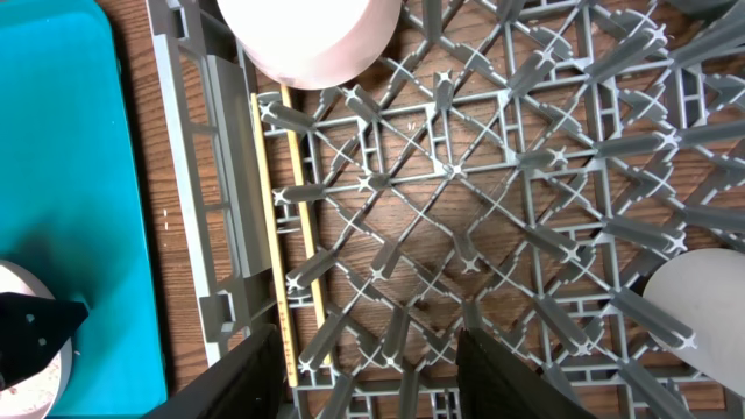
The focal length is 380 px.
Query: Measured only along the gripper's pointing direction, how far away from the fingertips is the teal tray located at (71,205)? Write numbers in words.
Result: two hundred fifty-four millimetres
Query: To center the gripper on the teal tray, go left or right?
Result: left
